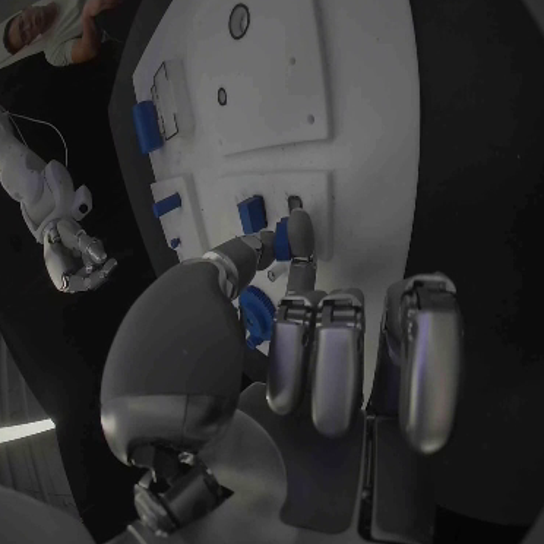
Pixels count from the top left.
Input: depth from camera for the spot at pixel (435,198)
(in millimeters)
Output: I'd estimate 86 mm.
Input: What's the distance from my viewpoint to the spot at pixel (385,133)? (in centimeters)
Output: It's about 8.7 cm away.
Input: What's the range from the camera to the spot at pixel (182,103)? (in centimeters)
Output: Looks like 16.9 cm.
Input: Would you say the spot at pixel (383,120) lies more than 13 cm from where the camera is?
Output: no
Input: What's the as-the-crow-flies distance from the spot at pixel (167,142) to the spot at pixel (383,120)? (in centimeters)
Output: About 27.0 cm.
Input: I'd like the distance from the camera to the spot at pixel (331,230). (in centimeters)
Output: That's 13.1 cm.
